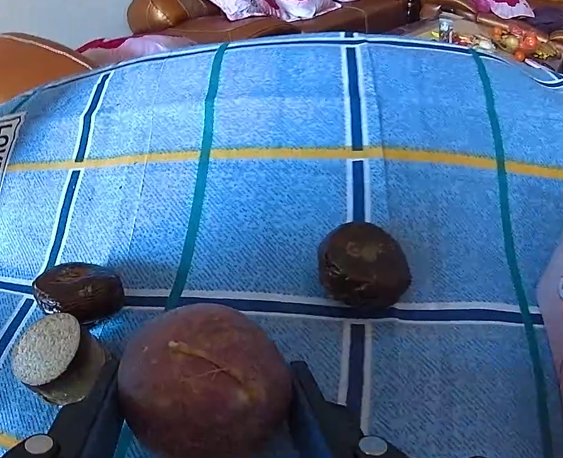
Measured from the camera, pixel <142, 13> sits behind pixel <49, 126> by 169.9cm.
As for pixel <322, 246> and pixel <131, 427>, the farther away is pixel <322, 246>.
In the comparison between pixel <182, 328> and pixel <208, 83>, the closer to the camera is pixel <182, 328>.
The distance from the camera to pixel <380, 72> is 19.9cm.
